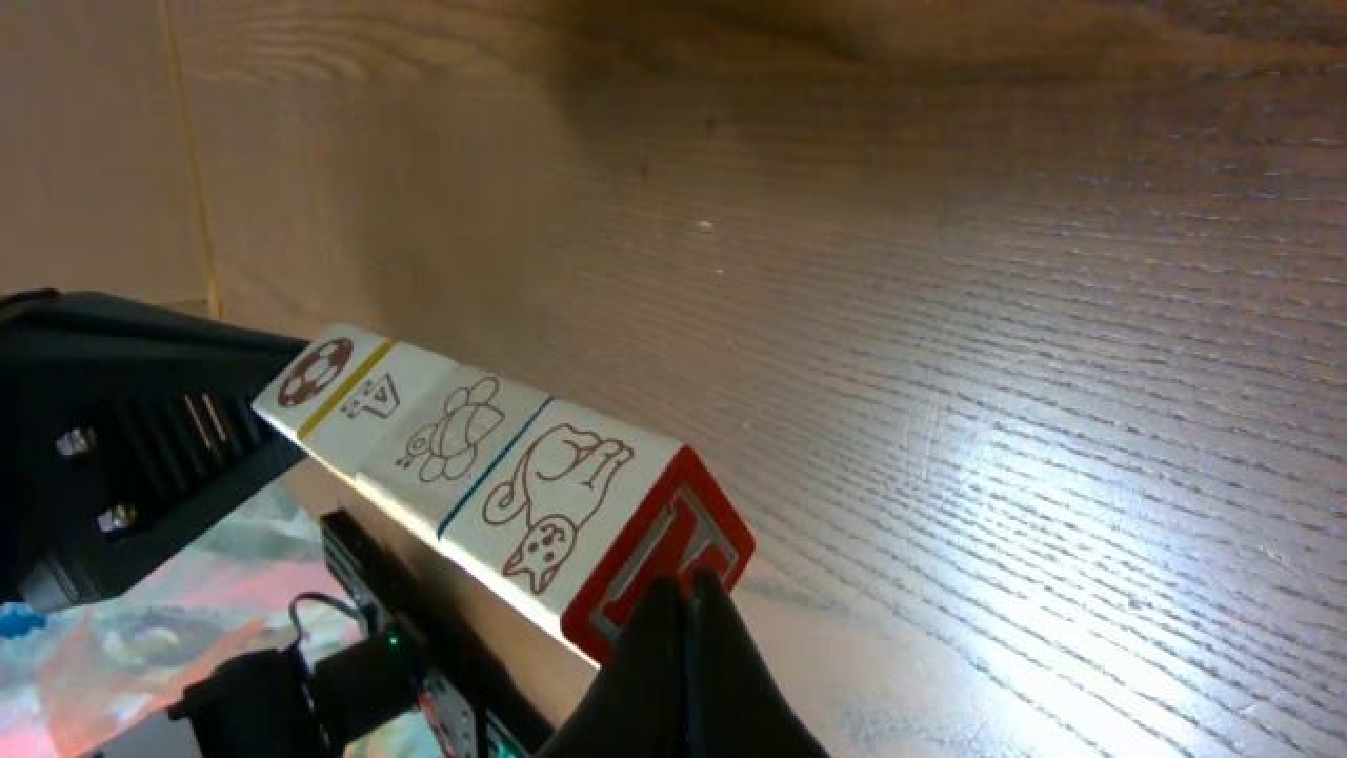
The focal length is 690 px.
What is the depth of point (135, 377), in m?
0.16
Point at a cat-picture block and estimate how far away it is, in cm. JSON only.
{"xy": [558, 497], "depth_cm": 10.4}
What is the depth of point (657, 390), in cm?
28.4
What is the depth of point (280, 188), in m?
0.58
